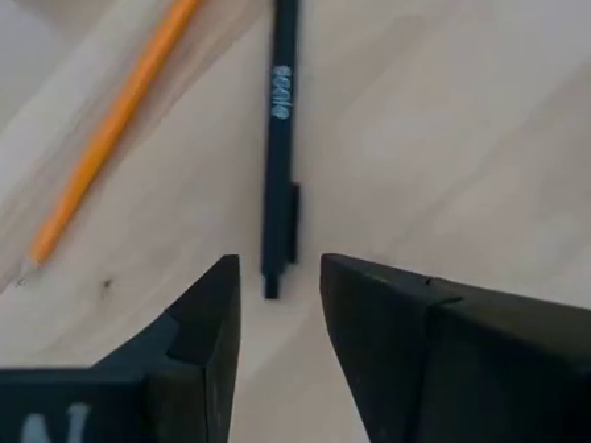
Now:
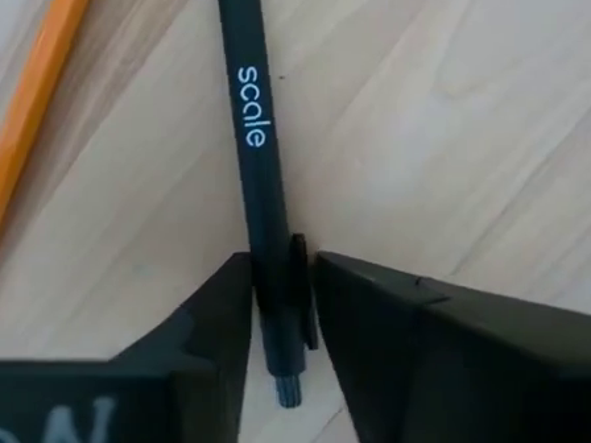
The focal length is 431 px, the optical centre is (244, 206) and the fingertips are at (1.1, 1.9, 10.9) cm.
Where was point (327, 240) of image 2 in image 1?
[321, 194]
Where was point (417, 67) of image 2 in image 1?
[399, 81]
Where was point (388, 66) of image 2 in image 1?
[379, 78]
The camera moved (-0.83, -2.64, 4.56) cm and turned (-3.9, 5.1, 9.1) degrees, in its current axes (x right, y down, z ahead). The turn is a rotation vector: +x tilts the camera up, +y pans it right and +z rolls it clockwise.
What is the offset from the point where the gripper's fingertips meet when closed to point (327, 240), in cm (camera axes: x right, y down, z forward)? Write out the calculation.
Same point in image 1: (321, 194)
Lens distortion: small
Without the rotation = (321, 194) rotated by (3.9, -5.1, -9.1) degrees = (277, 156)
Disparity in y = 156 - 240 = -84 px
Pixels from centre = 156 - 206 = -50 px
Depth = (focal length × move down - pixels from centre × move ahead) / disparity = (431 × (-2.64) - (-50) × 4.56) / (-84) = (-1137.84 - (-228)) / (-84) = -909.84 / (-84) = 10.8 cm
Right of the camera = (x - centre x) × depth / focal length = (327 - 244) × 10.8 / 431 = 2.1 cm
Down from the camera = (y - centre y) × depth / focal length = (240 - 206) × 10.8 / 431 = 0.9 cm
From the fingertips = (right, down, depth) - fingertips = (2.1, 0.9, 10.8) - (1.1, 1.9, 10.9) = (1.0, -1.0, -0.1) cm
Between the fingers? yes
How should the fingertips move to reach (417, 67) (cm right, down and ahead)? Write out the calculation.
Same point in image 1: (399, 81)
Lens distortion: small
Without the rotation = (399, 81) rotated by (3.9, -5.1, -9.1) degrees = (336, 32)
Disparity in x = 336 - 417 = -81 px
Pixels from centre = 336 - 244 = 92 px
Depth = (focal length × move right - pixels from centre × move ahead) / disparity = (431 × (-0.83) - 92 × 4.56) / (-81) = (-357.73 - 419.52) / (-81) = -777.25 / (-81) = 9.6 cm
Right of the camera = (x - centre x) × depth / focal length = (417 - 244) × 9.6 / 431 = 3.9 cm
Down from the camera = (y - centre y) × depth / focal length = (67 - 206) × 9.6 / 431 = -3.1 cm
From the fingertips = (right, down, depth) - fingertips = (3.9, -3.1, 9.6) - (1.1, 1.9, 10.9) = (2.8, -5.0, -1.3) cm
Between the fingers? no
